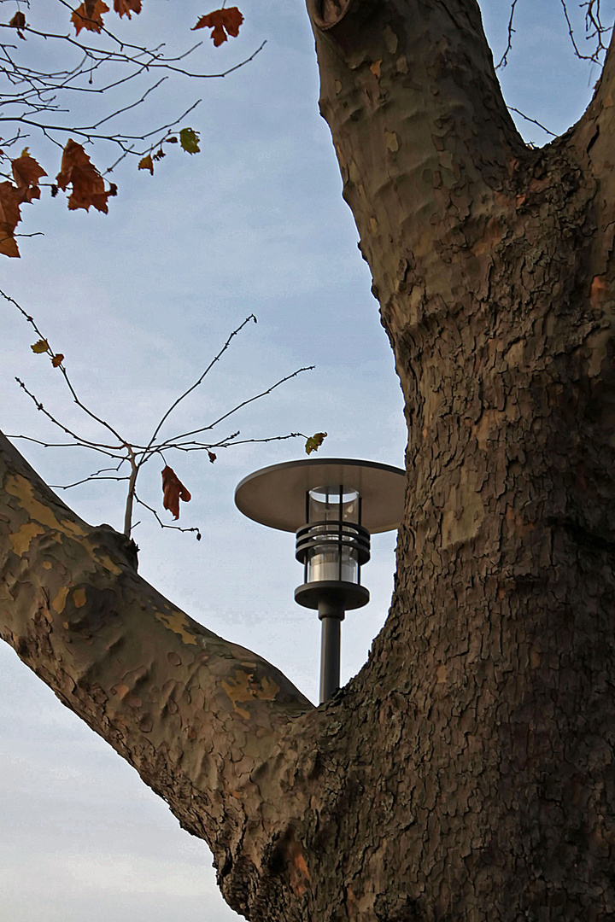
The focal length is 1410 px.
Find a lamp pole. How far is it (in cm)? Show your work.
Position in the image: (330, 646)
Edge pixels: (327, 700), (331, 601)
Size in pixels = √((331 − 327)² + (700 − 601)²) = 99 px
True size ≈ 31.5 cm
Distance from the camera = focal length × true size / size in pixels = 1410 × 31.5 / 99 = 448.6 cm
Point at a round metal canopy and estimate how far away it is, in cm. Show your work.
Position in the image: (311, 473)
Edge pixels: (235, 493), (405, 487)
Size in pixels = √((405 − 235)² + (493 − 487)²) = 170 px
True size ≈ 57.3 cm
Distance from the camera = focal length × true size / size in pixels = 1410 × 57.3 / 170 = 475.3 cm
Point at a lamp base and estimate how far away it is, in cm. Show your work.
Position in the image: (332, 594)
Edge pixels: (295, 592), (369, 596)
Size in pixels = √((369 − 295)² + (596 − 592)²) = 74 px
True size ≈ 24.1 cm
Distance from the camera = focal length × true size / size in pixels = 1410 × 24.1 / 74 = 459.2 cm
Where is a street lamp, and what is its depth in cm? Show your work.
Position in the image: (327, 532)
Edge pixels: (320, 458), (338, 687)
Size in pixels = √((338 − 320)² + (687 − 458)²) = 230 px
True size ≈ 76.7 cm
Distance from the camera = focal length × true size / size in pixels = 1410 × 76.7 / 230 = 470.2 cm
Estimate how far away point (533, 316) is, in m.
2.500
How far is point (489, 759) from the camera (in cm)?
240.1
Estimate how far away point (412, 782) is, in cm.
242.7
